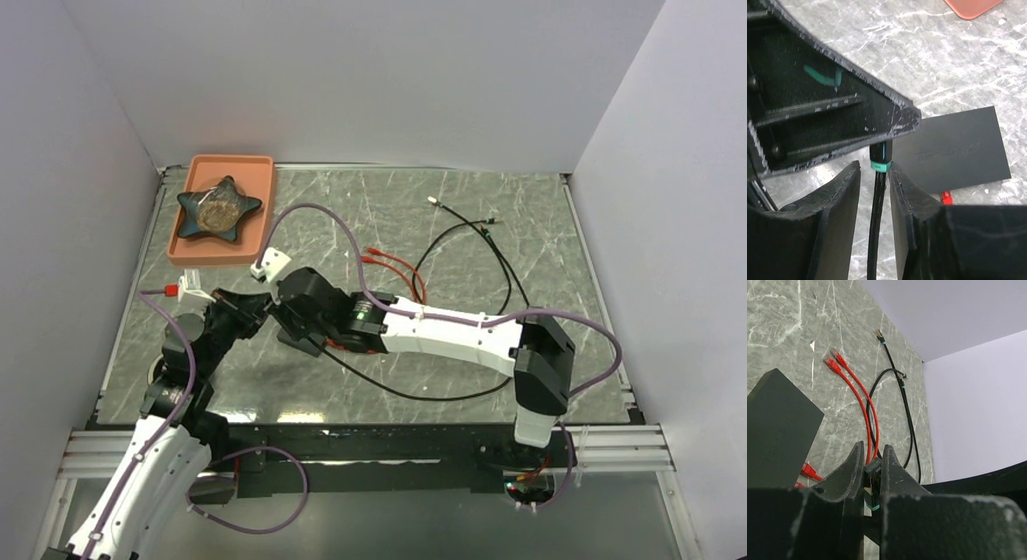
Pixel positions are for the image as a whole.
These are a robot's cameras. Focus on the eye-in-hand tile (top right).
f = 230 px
Question: How much farther forward along the gripper's axis is the small red connector located at (945, 197) than the fingertips, in inches? Tell me briefly.
Answer: Around 2.2 inches to go.

Question: The small red connector located at (945, 197): left or right of the hand? Tell me briefly.
Answer: For the small red connector located at (945, 197), it's right.

Question: How far is the flat matte-black rectangular switch located at (953, 151) displaced sideways from the gripper fingers, in inches? Tell me briefly.
Answer: Around 3.9 inches right.

Question: What's the approach-axis offset to the flat matte-black rectangular switch located at (953, 151) from the fingertips, in inches? Tell me briefly.
Answer: Still 3.9 inches.

